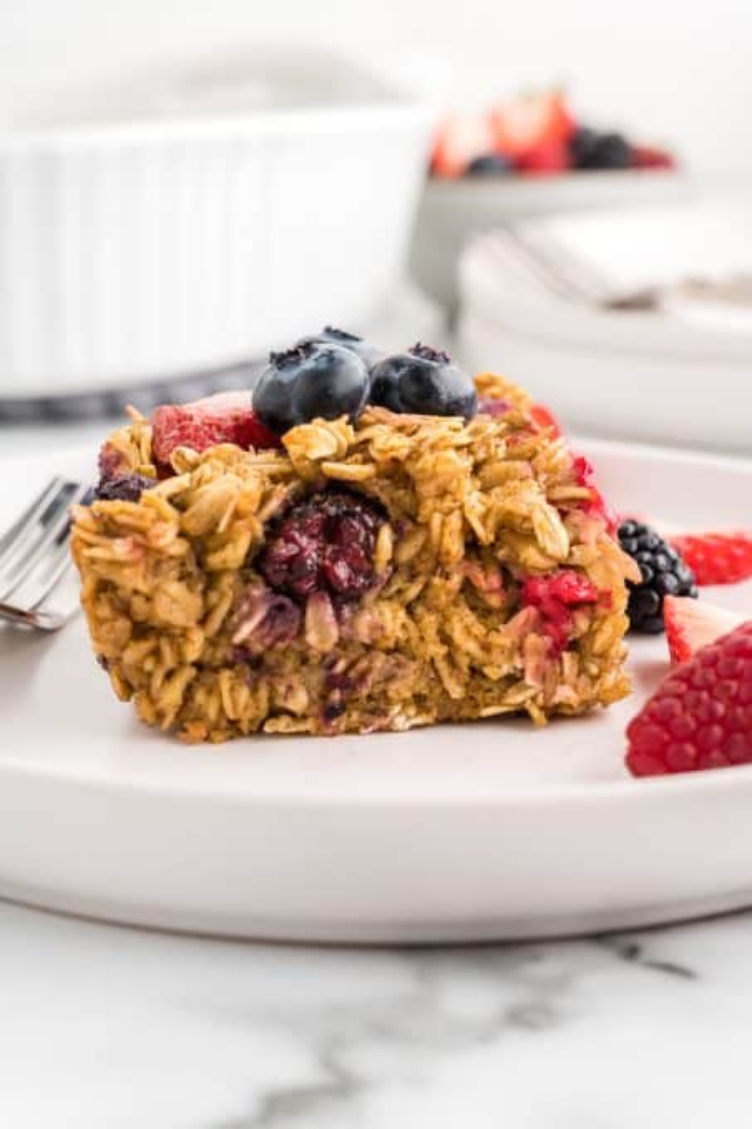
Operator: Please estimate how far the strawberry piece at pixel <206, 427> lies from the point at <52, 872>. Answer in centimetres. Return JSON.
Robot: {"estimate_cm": 8.0}
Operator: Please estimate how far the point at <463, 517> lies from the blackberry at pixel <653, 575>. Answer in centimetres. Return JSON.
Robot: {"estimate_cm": 4.7}
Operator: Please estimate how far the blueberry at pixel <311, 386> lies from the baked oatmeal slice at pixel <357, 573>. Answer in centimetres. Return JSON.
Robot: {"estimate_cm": 2.7}
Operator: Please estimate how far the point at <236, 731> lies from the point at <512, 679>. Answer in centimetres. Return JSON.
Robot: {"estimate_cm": 3.9}
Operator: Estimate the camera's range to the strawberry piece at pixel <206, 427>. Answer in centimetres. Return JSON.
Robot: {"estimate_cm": 38.0}
